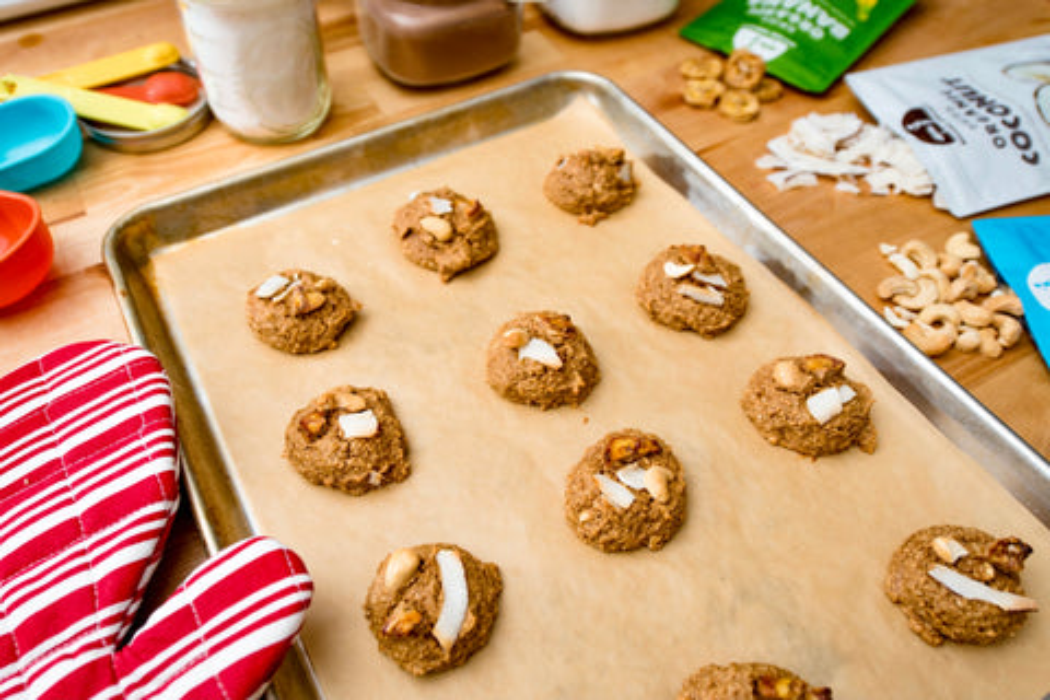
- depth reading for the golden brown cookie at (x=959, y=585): 40cm
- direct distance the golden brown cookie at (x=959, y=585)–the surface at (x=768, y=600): 7cm
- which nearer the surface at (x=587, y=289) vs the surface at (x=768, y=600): the surface at (x=768, y=600)
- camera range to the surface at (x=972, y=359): 49cm
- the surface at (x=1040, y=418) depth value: 47cm
